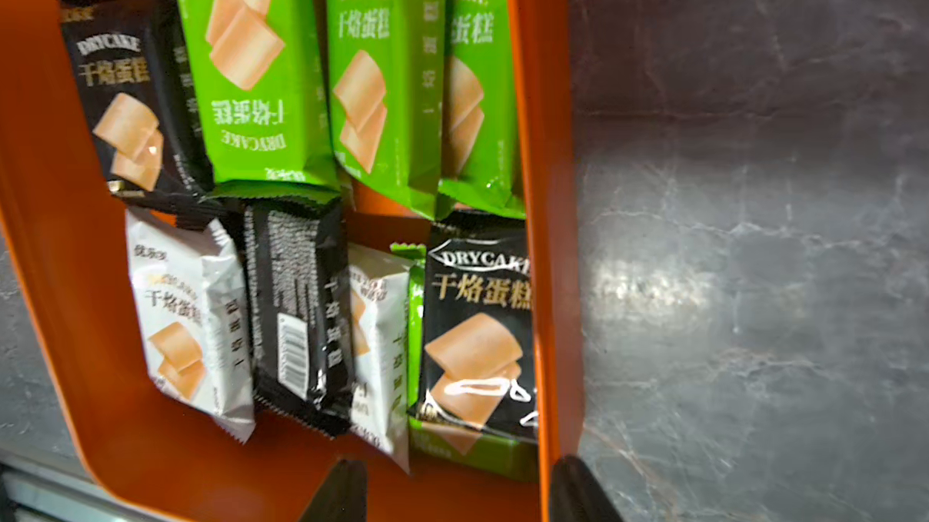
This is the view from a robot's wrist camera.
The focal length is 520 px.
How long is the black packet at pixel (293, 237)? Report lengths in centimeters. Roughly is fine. 7
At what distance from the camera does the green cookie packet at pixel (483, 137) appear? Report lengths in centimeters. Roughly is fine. 14
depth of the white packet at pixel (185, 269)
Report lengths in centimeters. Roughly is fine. 19
